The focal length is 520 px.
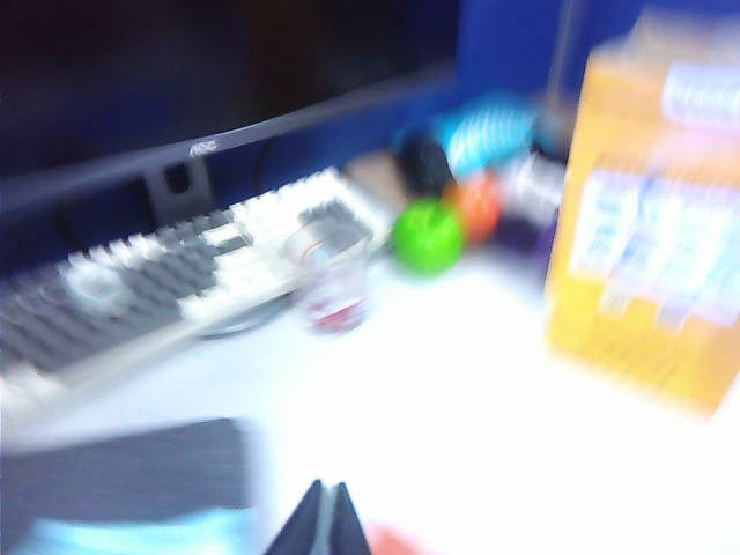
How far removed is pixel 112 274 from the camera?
496 mm

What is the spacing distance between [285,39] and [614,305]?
0.357 m

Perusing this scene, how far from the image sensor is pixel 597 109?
1.120ft

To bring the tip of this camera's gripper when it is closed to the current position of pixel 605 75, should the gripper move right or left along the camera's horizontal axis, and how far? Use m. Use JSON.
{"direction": "right", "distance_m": 0.150}

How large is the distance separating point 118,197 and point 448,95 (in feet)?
1.583

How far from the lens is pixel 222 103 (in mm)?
455

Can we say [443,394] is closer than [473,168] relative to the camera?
Yes

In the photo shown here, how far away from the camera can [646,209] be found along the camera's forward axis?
36.3cm

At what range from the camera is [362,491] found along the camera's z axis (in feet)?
1.292

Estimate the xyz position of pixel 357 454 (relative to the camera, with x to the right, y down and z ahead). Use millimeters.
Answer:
(-17, 140, 417)

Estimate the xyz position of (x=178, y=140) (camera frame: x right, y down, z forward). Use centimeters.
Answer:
(-17.1, -11.8, 44.8)

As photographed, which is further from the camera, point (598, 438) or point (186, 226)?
point (186, 226)

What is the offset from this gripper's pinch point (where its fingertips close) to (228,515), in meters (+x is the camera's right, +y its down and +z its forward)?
(-0.086, 0.111, 0.238)

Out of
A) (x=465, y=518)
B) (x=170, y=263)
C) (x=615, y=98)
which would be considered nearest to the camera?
(x=615, y=98)

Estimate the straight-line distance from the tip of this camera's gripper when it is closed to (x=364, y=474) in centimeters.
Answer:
33.0

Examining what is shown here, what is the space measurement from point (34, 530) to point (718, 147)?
50.4 cm

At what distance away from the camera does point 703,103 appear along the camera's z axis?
12.08 inches

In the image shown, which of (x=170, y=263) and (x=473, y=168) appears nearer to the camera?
(x=170, y=263)

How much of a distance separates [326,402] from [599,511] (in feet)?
0.742

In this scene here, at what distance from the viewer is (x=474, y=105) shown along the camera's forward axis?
0.825m

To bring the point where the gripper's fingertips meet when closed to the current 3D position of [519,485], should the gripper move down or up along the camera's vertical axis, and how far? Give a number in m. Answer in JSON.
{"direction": "down", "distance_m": 0.116}

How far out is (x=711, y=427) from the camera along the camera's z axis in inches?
16.80

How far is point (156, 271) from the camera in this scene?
20.66 inches

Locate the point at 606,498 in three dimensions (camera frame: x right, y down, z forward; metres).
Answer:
(0.165, 0.160, 0.383)

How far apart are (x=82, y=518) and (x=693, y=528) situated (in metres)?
0.420

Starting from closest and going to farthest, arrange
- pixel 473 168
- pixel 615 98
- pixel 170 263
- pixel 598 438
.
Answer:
pixel 615 98
pixel 598 438
pixel 170 263
pixel 473 168

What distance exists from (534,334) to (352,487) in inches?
9.12
